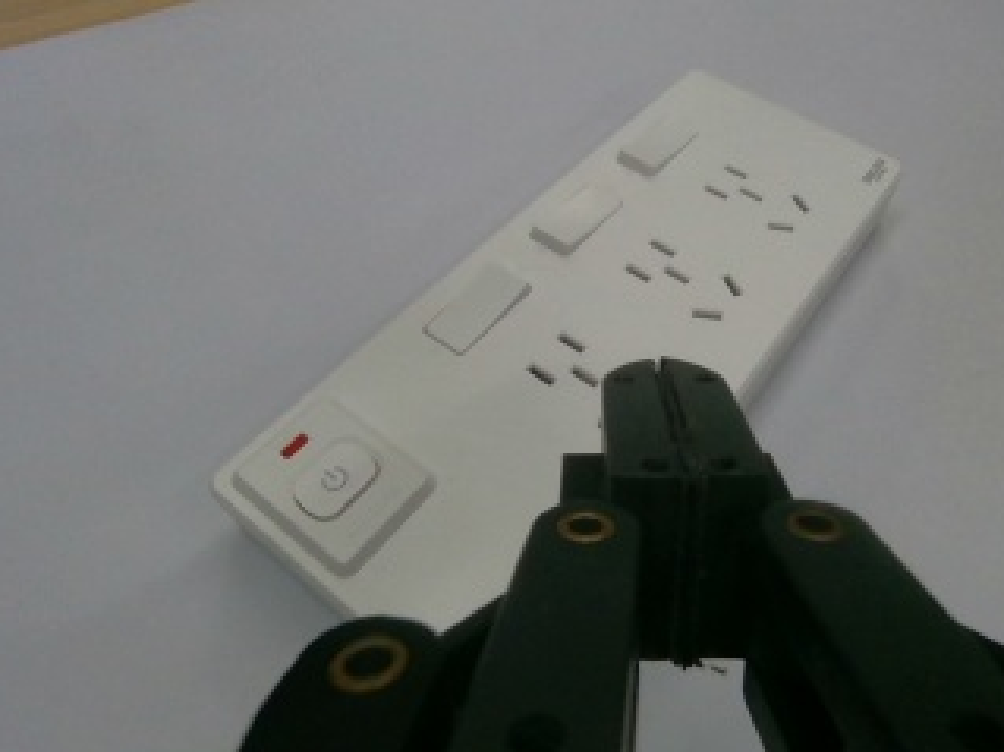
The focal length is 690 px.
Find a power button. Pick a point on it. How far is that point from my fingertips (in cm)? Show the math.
Where the fingertips would meet: pixel (644, 423), depth ≈ 11.4 cm
Power button: pixel (341, 470), depth ≈ 15.4 cm
Ahead = object depth - fingertip depth = 15.4 - 11.4 = 4.0 cm
Right of the fingertips ≈ -6.5 cm
Down from the fingertips ≈ 1.3 cm
Total distance = √(ahead² + right² + down²) = √(4.0² + (-6.5)² + 1.3²) = 7.7 cm
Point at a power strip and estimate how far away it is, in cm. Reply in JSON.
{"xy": [675, 253], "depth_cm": 20.1}
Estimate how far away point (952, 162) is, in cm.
27.0
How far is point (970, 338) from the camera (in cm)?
22.1
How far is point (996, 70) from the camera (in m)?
0.308
